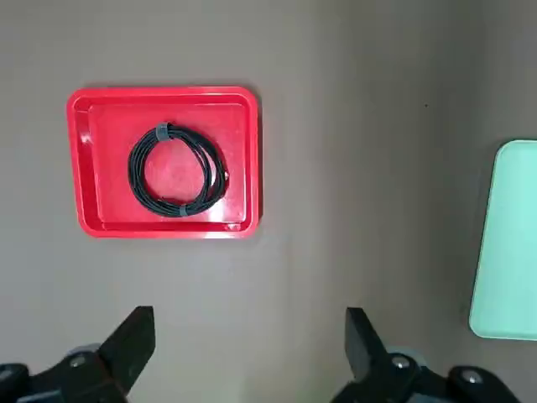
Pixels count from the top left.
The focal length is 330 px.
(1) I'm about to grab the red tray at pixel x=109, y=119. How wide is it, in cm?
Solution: 33.5cm or so.
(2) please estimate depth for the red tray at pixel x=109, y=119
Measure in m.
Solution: Estimated at 0.592m.
